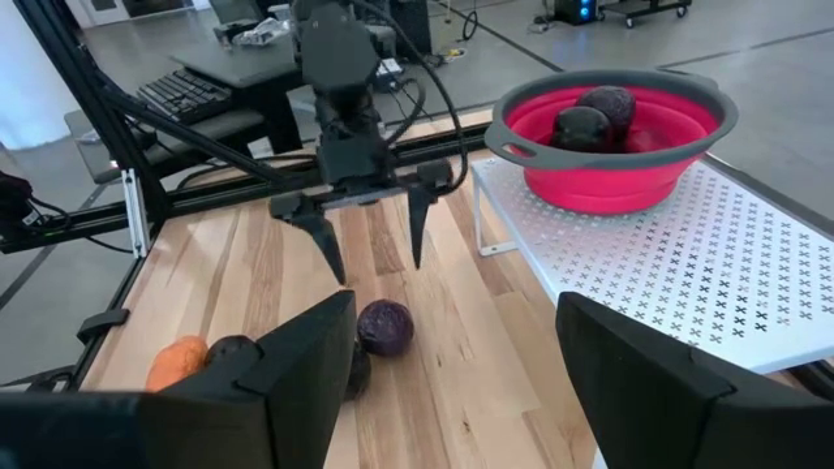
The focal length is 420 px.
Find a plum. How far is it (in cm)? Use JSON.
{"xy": [613, 99], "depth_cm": 40.5}
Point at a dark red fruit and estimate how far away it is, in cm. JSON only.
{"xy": [383, 325], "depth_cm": 44.2}
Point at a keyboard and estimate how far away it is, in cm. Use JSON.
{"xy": [184, 97], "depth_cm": 104.7}
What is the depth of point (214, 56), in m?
1.159
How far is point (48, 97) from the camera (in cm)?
352.6
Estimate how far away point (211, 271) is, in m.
0.641
